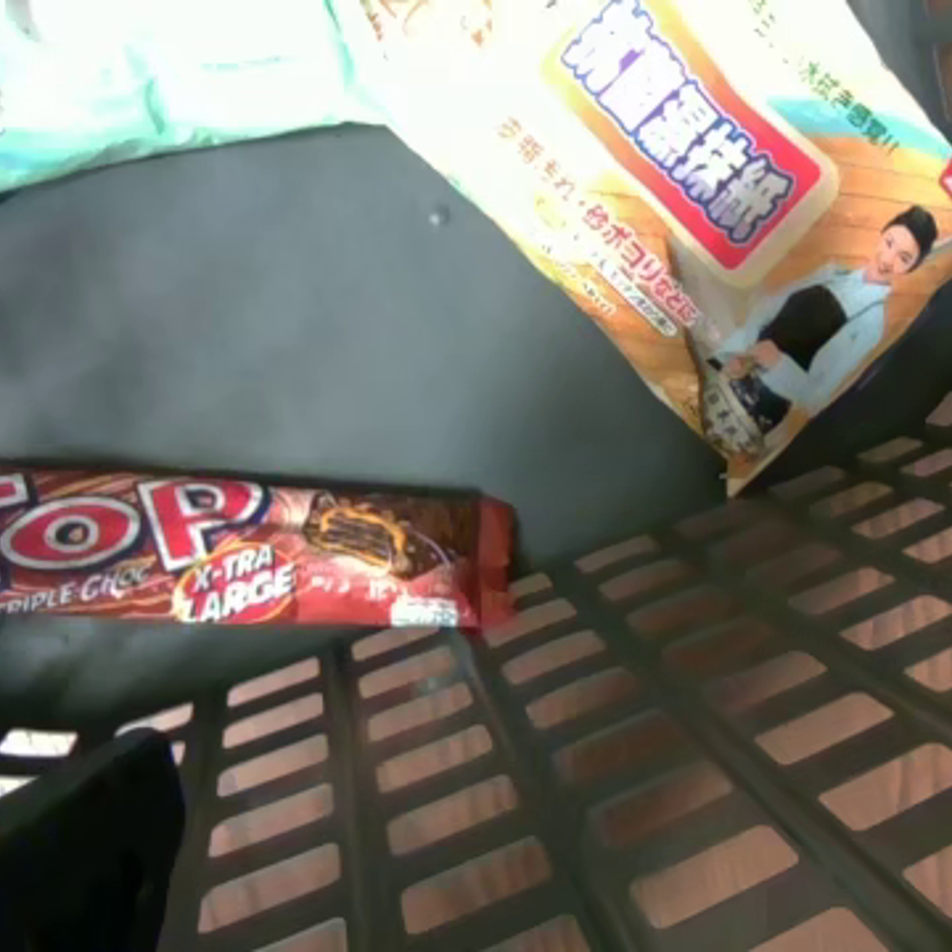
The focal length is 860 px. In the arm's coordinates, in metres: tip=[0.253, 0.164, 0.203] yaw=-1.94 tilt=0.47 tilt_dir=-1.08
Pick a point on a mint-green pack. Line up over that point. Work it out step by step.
Mint-green pack: at (27, 91)
Going straight down, the gripper lands at: (401, 532)
Error right in the image ~ -0.091 m
Error up in the image ~ 0.114 m
Image right, in the arm's axes = (cos(yaw), sin(yaw)) = (cos(-1.94), sin(-1.94)) = (-0.361, -0.933)
Image up, in the arm's axes = (-sin(yaw), cos(yaw)) = (0.933, -0.361)
Move = error right * image right + error up * image up = -0.091 * (-0.361, -0.933) + 0.114 * (0.933, -0.361) = (0.139, 0.044) m
Goal = tip + move = (0.253, 0.164) + (0.139, 0.044) = (0.392, 0.208) m
Length of the move = sqrt(0.139**2 + 0.044**2) = 0.146 m
Lined up already (within 0.02 m)? 0.146 >= 0.02, so no
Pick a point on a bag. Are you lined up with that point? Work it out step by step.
Bag: at (691, 144)
Going straight down, the gripper lands at: (401, 532)
Error right in the image ~ 0.085 m
Error up in the image ~ 0.115 m
Image right, in the arm's axes = (cos(yaw), sin(yaw)) = (cos(-1.94), sin(-1.94)) = (-0.361, -0.933)
Image up, in the arm's axes = (-sin(yaw), cos(yaw)) = (0.933, -0.361)
Move = error right * image right + error up * image up = 0.085 * (-0.361, -0.933) + 0.115 * (0.933, -0.361) = (0.077, -0.121) m
Goal = tip + move = (0.253, 0.164) + (0.077, -0.121) = (0.330, 0.043) m
Length of the move = sqrt(0.077**2 + (-0.121)**2) = 0.143 m
Lined up (within 0.02 m)? 0.143 >= 0.02, so no
